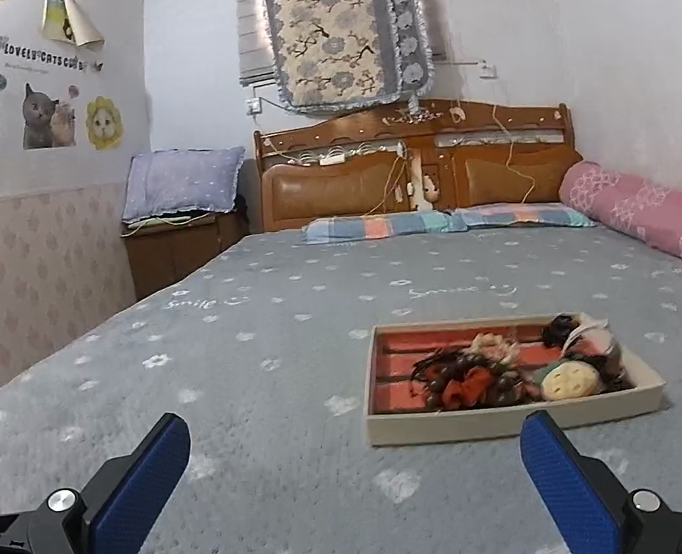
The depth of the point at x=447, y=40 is 6 feet.
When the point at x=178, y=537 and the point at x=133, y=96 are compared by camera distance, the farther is the point at x=133, y=96.
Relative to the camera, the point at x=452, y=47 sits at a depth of 6 feet.
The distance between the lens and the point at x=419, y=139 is 7 feet.
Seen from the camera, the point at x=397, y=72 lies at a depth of 6 feet.
